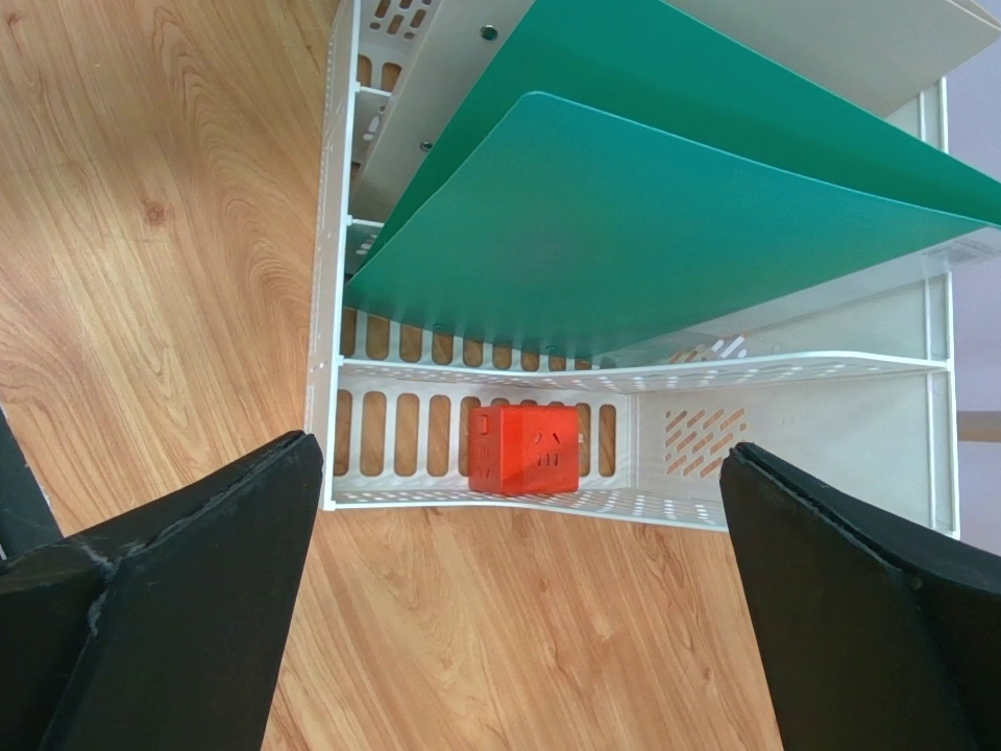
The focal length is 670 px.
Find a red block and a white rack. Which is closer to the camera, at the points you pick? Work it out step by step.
Red block: pixel (522, 434), depth ≈ 44.7 cm
White rack: pixel (848, 410), depth ≈ 36.5 cm
Comparison: 36.5 < 44.7
Closer: white rack
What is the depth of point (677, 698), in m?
0.563
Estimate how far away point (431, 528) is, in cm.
48.1
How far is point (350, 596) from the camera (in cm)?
45.3
